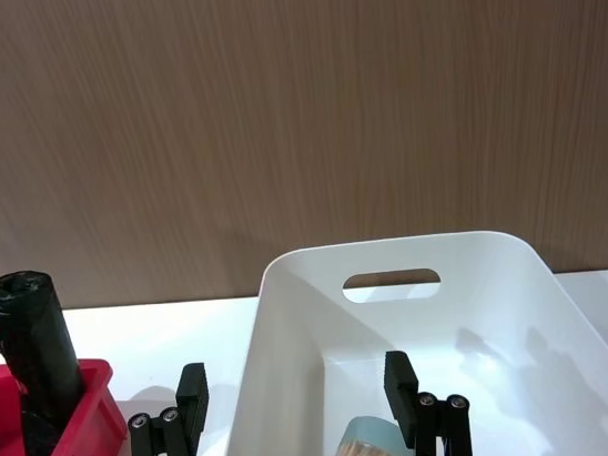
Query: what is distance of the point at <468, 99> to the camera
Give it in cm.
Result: 37.3 cm
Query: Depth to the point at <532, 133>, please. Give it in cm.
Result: 38.4 cm
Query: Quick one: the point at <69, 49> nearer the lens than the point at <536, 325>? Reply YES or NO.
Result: NO
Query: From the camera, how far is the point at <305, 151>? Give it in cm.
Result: 40.8 cm
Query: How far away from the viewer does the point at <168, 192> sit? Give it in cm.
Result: 44.0 cm
